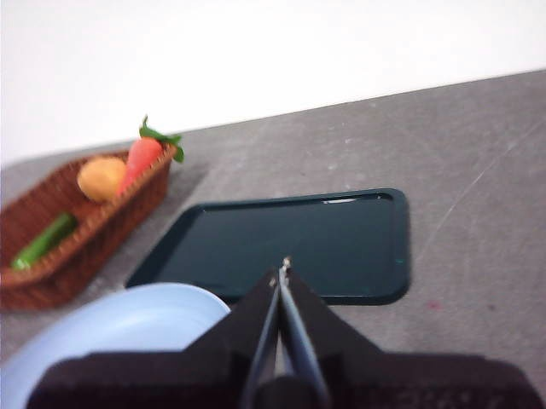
Give the pixel coordinates of the basket.
column 95, row 234
Tell me the distance from the viewpoint to the spot at column 94, row 221. Answer in centimetres. No need to be exact.
39 centimeters
Where in the image can you see a blue plate?
column 78, row 336
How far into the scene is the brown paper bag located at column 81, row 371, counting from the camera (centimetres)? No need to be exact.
This image doesn't seem to have a brown paper bag in it.
Would you say the spot at column 502, row 56 is behind the spot at column 488, row 263, depth-wise, from the camera's view?
yes
